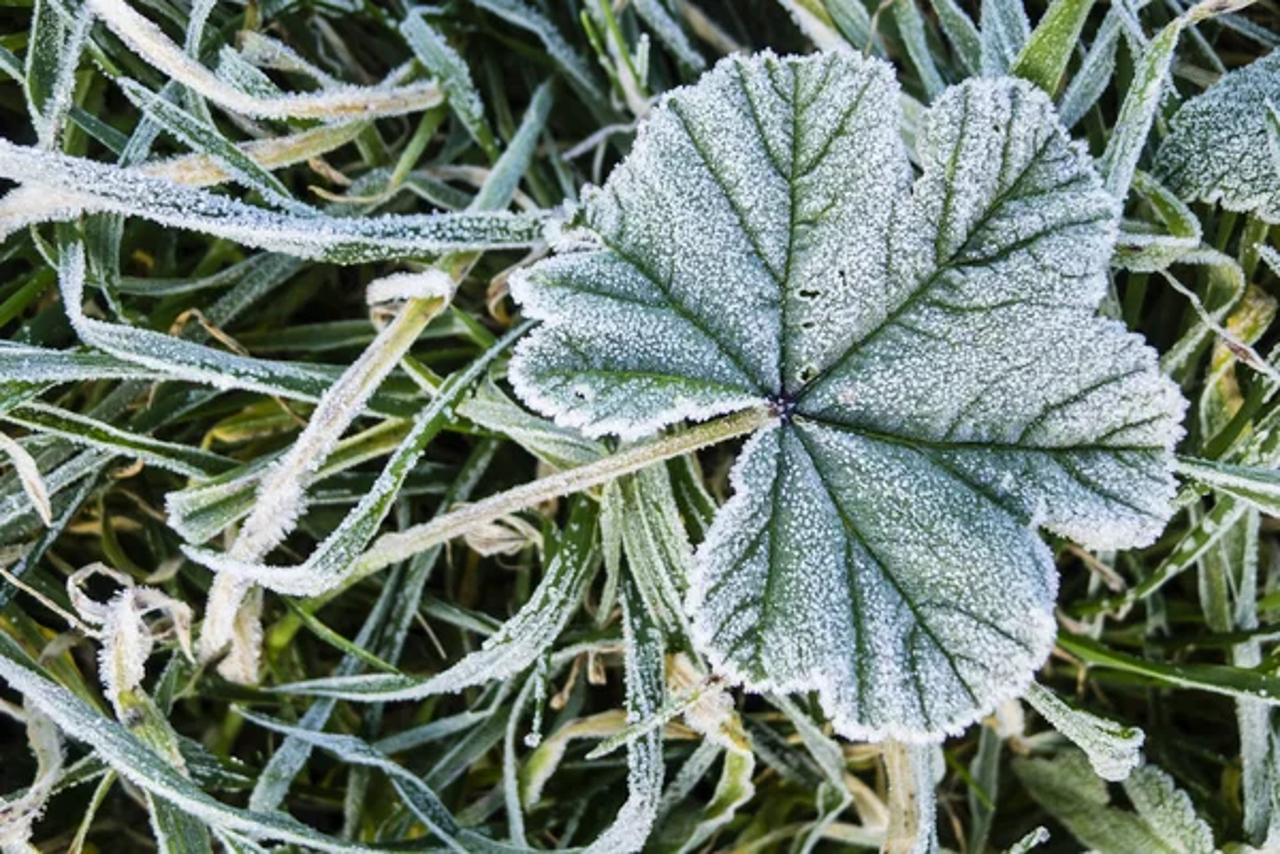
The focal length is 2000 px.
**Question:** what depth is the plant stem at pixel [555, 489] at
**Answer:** approx. 20.3 cm

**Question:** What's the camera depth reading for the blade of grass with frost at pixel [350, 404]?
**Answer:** approx. 20.5 cm

